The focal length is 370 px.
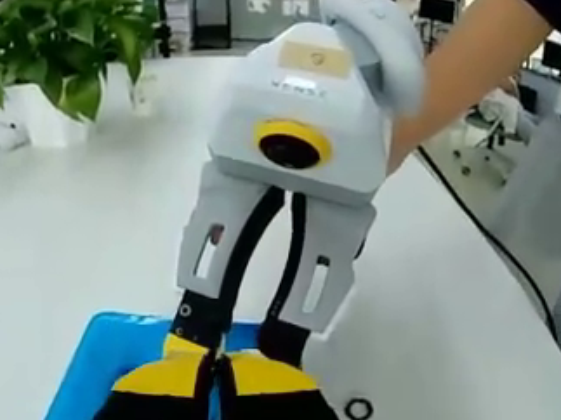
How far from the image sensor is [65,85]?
460 millimetres

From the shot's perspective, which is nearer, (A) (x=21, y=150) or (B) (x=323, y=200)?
(B) (x=323, y=200)

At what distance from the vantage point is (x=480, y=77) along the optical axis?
9.64 inches

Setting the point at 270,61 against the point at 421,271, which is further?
the point at 421,271

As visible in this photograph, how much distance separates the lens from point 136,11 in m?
0.503

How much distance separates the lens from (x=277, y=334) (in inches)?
6.19

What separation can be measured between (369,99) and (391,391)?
19.5 cm

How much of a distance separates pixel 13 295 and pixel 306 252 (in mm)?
264

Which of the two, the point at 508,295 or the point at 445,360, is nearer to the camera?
the point at 445,360

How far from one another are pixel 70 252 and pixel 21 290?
6.8 centimetres

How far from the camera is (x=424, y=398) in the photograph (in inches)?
8.51

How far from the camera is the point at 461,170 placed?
2.453m

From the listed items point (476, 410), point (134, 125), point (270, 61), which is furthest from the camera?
point (134, 125)

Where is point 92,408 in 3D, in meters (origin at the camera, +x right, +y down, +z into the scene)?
(-0.101, 0.117, 0.168)

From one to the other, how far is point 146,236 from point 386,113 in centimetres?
28.6

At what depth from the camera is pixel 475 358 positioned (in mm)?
244

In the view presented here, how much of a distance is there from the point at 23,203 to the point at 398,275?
1.466 feet

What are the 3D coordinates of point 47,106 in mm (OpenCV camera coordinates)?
(-383, -173, 504)

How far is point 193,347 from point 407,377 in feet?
0.534

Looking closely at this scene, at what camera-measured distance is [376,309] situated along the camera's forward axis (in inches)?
11.51

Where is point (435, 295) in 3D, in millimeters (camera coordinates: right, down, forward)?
(143, 78, 308)

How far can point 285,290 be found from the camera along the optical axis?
166mm

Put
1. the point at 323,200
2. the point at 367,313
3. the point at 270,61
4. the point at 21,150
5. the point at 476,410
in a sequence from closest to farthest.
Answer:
the point at 270,61 < the point at 323,200 < the point at 476,410 < the point at 367,313 < the point at 21,150
